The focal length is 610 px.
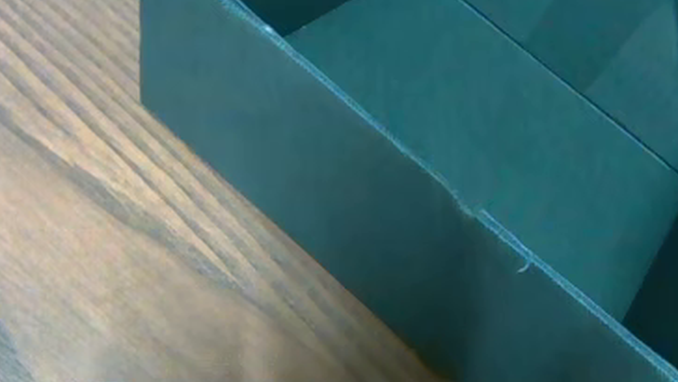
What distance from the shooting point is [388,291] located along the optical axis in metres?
0.201

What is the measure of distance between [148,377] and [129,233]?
5.0cm

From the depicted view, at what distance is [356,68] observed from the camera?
28.0cm

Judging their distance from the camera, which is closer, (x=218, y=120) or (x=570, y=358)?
(x=570, y=358)

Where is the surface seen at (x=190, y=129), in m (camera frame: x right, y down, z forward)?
(-0.053, -0.022, 0.227)

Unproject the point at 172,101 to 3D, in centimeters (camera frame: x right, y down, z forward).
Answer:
(-5.8, -3.2, 22.4)

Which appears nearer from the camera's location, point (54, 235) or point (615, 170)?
point (54, 235)

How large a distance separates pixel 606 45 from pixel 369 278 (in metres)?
0.178

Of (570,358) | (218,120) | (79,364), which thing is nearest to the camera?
(570,358)

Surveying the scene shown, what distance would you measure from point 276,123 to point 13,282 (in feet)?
0.308

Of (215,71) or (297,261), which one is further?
(297,261)

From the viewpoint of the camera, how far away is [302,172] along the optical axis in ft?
0.636

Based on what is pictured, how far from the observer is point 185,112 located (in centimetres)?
22.2

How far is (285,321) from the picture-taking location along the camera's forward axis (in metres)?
0.208

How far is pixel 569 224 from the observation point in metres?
0.261

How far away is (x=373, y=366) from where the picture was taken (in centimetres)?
20.6

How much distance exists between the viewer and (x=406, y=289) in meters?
0.193

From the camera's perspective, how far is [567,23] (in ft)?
0.965

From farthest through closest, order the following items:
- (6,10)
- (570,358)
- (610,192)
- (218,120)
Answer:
(610,192), (6,10), (218,120), (570,358)

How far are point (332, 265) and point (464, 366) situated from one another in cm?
5.8

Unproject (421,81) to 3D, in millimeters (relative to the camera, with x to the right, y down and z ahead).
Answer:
(40, -52, 286)

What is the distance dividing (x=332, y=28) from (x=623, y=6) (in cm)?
13.7

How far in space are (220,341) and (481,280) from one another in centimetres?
8.8
